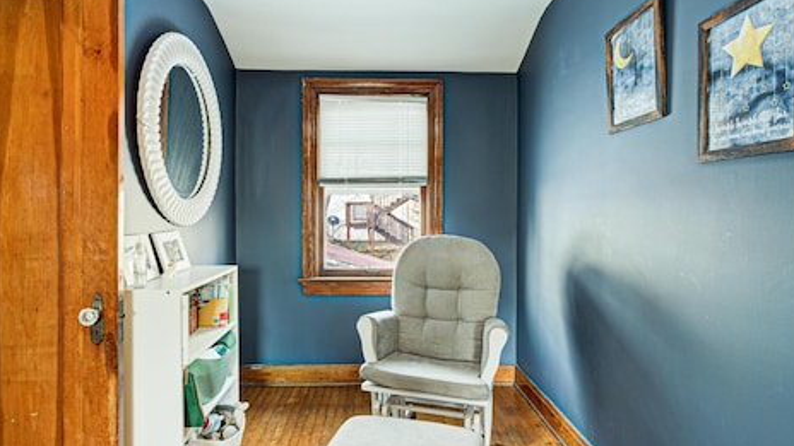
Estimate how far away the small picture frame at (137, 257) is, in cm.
205.3
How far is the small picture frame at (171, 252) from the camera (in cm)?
237.1
